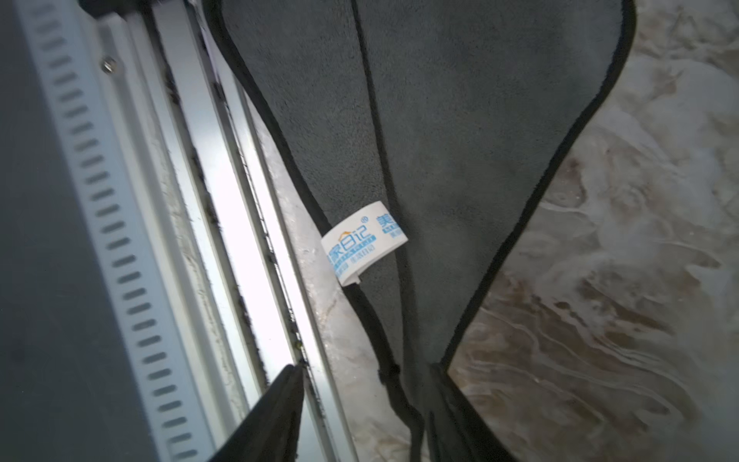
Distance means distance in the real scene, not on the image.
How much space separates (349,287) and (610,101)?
202 mm

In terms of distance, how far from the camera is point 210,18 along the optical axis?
0.171m

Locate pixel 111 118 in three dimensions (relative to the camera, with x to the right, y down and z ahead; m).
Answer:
(-0.168, -0.069, 0.172)

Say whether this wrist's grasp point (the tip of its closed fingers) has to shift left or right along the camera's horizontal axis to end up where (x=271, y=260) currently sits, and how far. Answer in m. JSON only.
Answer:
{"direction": "left", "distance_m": 0.063}

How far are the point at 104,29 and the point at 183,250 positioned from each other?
147mm

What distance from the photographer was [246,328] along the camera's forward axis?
0.175 metres

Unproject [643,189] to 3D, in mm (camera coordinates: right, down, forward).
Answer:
(179, -24, 165)

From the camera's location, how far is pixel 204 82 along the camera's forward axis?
0.172 m

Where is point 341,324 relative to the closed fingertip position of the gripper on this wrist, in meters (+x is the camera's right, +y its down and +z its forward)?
(-0.016, 0.008, 0.077)

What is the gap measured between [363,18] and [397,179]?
100 mm

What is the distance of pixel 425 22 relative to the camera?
0.167m

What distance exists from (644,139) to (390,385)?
0.725 feet

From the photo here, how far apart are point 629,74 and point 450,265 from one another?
160 mm

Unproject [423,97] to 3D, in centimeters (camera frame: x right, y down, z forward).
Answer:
(3.9, -8.0, 16.7)

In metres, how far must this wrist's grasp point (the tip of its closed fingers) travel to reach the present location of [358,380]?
0.089

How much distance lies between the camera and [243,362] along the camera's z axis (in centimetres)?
17.3

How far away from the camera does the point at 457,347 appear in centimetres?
17.0

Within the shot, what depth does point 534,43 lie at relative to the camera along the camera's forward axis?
0.542 feet

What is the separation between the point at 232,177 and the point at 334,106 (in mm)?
81

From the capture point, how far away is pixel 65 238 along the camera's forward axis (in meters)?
0.173

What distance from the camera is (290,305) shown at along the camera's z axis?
0.174 metres

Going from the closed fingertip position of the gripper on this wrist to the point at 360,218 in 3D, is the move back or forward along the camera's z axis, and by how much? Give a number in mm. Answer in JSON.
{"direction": "forward", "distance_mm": 55}
